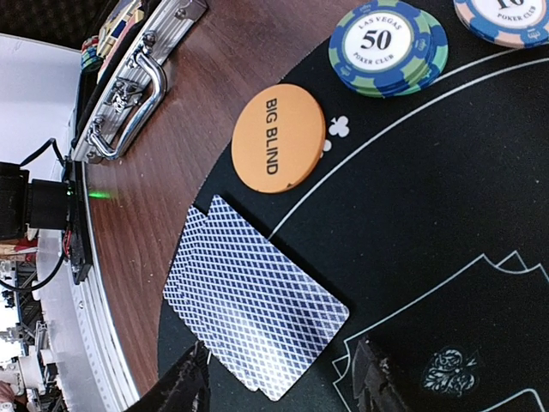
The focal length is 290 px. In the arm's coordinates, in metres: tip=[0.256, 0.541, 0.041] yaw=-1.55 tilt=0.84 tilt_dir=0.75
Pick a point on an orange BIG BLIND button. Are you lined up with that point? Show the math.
Orange BIG BLIND button: pixel (279, 136)
Spot straight below the gripper: (310, 346)
Error right in the picture ≈ -0.008 m
Error up in the picture ≈ 0.086 m
Picture right, in the arm's axes = (cos(yaw), sin(yaw)) = (cos(-1.55), sin(-1.55)) = (0.021, -1.000)
Picture up, in the arm's axes = (-sin(yaw), cos(yaw)) = (1.000, 0.021)
Move = error right × picture right + error up × picture up = -0.008 × (0.021, -1.000) + 0.086 × (1.000, 0.021) = (0.086, 0.010) m
Goal = tip + move = (0.256, 0.541) + (0.086, 0.010) = (0.342, 0.551) m
Distance to move = √(0.086² + 0.010²) = 0.087 m
Lined up (within 0.02 m)? 0.087 ≥ 0.02, so no
